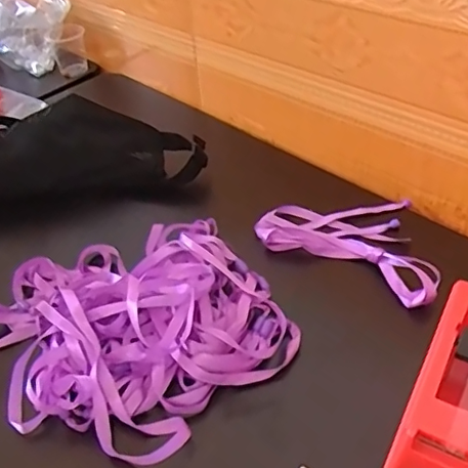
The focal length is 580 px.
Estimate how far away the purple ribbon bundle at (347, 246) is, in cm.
57.7
